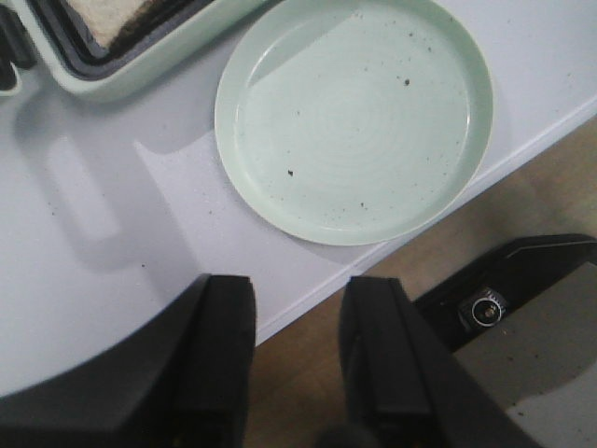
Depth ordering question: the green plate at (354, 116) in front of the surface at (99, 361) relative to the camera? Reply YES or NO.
NO
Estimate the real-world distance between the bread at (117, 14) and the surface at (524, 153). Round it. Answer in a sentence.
As the crow flies, the bread at (117, 14) to the surface at (524, 153) is 28 cm.
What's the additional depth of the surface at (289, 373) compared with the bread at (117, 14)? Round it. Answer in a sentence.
From the camera, the surface at (289, 373) is more distant than the bread at (117, 14) by 77 cm.
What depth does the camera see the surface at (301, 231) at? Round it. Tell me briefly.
The surface at (301, 231) sits 30 cm from the camera.
